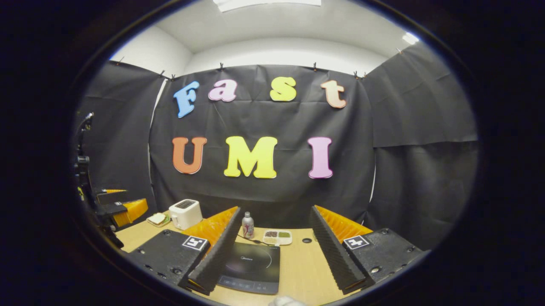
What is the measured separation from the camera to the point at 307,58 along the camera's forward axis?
1024 mm

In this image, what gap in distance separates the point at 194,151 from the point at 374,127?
1393 millimetres

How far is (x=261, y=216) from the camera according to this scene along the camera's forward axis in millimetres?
880

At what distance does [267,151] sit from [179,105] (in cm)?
95.0

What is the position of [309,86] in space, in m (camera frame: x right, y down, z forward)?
(0.298, -0.642, 0.965)

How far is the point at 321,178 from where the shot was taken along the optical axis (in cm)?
87.7

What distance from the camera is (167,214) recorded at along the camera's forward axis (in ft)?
2.21

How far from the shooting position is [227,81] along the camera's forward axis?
98.7cm

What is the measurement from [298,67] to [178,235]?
1.37 metres

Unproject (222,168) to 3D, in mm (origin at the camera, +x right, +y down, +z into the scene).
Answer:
(-352, 96, 905)

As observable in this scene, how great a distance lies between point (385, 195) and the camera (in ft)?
2.17

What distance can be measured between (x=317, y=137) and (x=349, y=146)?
0.26 metres

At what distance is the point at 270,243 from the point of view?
59.7 centimetres

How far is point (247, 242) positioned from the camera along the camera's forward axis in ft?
1.99

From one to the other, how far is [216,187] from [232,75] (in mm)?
1097

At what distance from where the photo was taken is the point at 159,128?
0.91 metres

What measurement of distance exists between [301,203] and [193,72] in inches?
68.33

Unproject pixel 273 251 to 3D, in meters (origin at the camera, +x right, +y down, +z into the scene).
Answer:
(0.003, 0.501, 0.482)
